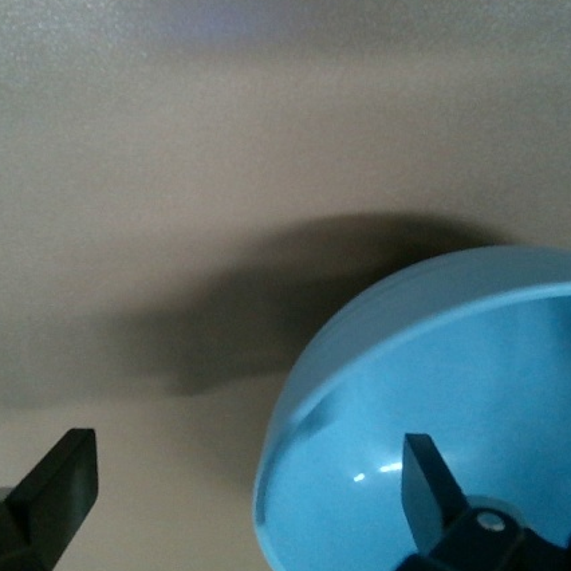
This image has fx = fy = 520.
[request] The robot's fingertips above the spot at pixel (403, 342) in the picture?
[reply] No.
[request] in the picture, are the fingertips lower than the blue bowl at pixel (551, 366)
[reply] Yes.
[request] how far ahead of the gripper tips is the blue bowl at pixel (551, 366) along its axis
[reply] About 0.8 centimetres.
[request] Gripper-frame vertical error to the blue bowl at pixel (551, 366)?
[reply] The up/down move of the end effector in its own frame that lines it up with the blue bowl at pixel (551, 366) is 2.8 centimetres up.
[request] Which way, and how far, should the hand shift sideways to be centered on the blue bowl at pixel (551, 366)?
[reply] Roughly 9.8 centimetres right for the blue bowl at pixel (551, 366).
